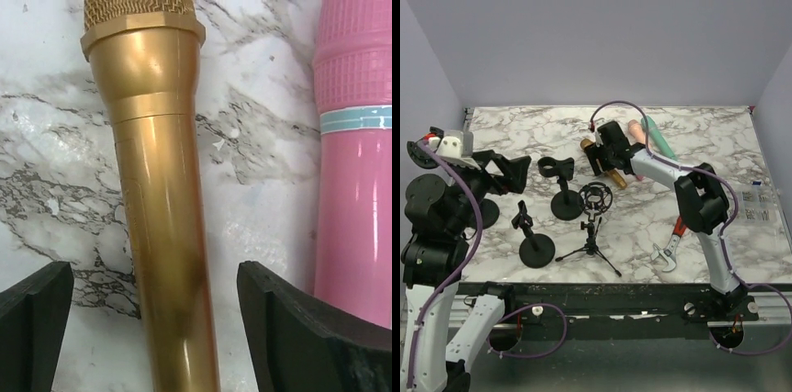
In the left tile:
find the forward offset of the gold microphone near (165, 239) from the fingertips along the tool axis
That'd be 0.006 metres.
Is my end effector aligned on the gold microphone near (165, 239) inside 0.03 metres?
Yes.
